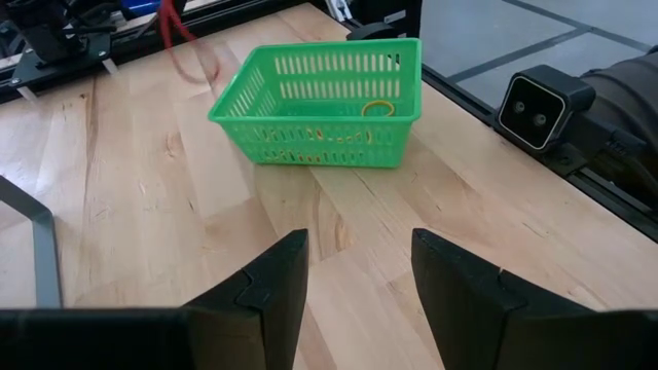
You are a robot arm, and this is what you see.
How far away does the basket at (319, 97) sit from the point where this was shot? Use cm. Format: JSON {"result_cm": 32.6}
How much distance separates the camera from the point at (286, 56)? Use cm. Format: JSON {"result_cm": 31.0}
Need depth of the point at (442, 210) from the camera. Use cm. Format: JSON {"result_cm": 23.0}
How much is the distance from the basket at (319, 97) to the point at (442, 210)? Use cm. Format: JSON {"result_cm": 16.7}
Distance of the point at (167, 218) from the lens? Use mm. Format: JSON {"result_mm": 262}
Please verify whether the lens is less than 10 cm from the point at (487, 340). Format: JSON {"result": true}
